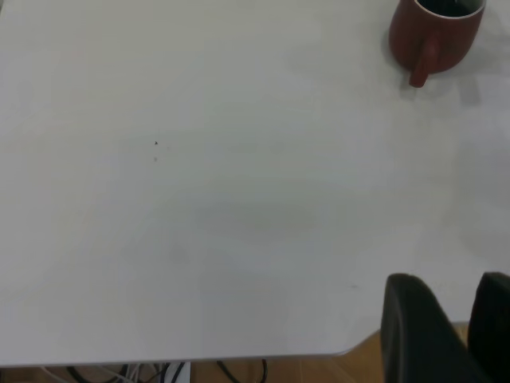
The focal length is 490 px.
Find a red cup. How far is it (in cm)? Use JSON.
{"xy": [434, 36], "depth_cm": 51.3}
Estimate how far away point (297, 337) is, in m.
0.453
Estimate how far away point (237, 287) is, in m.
0.474
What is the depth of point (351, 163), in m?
0.531
